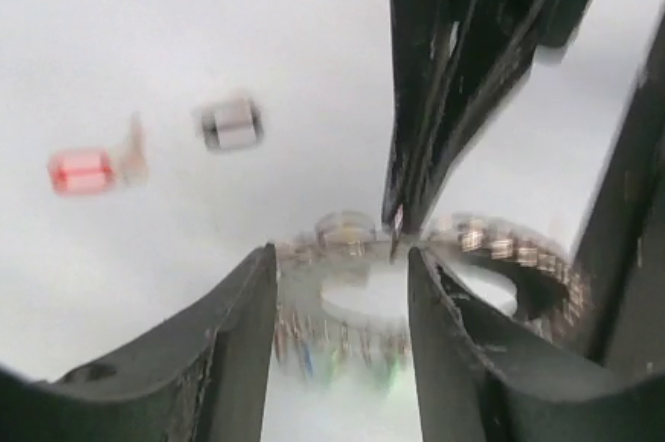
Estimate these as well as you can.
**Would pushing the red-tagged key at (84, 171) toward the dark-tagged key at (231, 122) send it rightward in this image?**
Yes.

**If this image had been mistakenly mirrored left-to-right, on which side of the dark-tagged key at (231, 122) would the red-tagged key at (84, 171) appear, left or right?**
Right.

